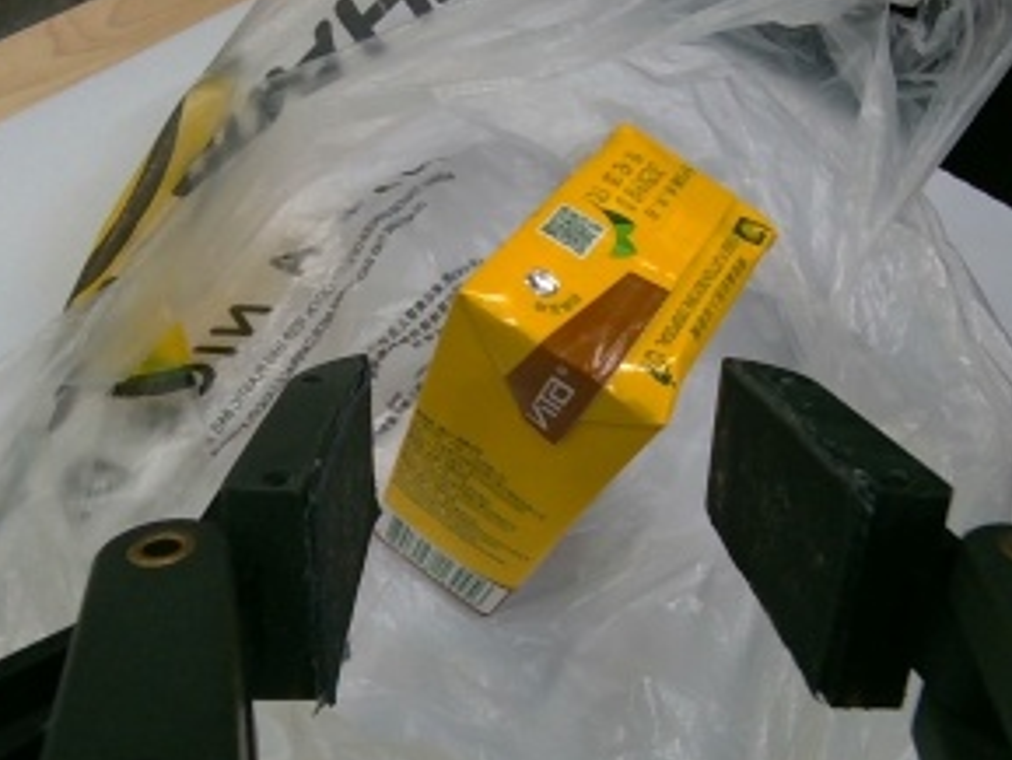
In reality, the carton is 4 centimetres wide.
